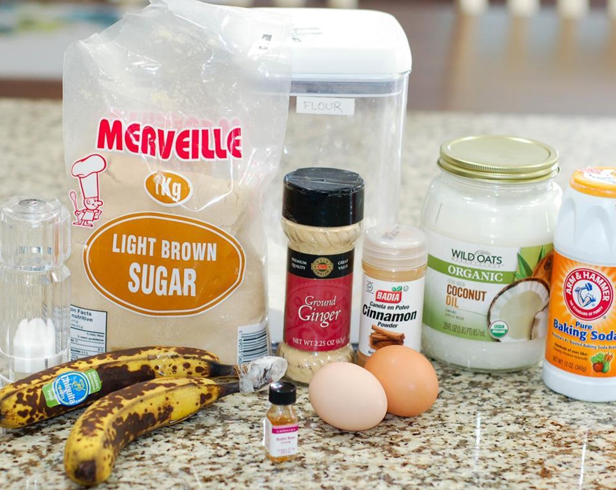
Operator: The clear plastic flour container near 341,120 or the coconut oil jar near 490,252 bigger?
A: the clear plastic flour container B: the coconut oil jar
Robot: A
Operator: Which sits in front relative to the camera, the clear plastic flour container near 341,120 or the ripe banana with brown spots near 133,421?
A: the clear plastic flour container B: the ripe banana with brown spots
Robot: B
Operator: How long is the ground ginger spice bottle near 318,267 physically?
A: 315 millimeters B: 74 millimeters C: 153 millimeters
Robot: C
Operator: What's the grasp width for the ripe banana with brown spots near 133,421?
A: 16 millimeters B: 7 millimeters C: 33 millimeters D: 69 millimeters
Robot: C
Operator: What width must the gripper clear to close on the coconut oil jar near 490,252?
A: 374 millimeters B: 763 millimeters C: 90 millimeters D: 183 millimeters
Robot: C
